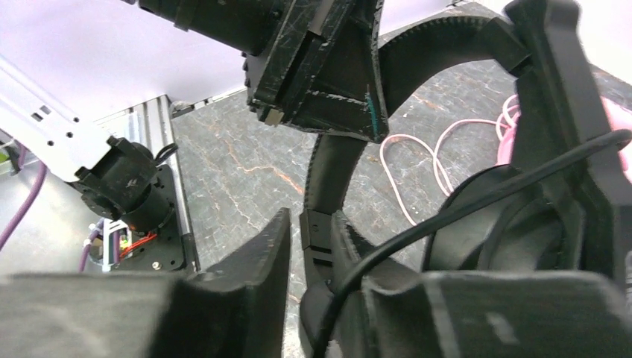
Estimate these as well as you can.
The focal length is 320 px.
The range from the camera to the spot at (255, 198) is 48 cm.
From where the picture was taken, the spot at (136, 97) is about 66 cm away.
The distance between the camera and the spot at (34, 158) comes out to 62 cm.
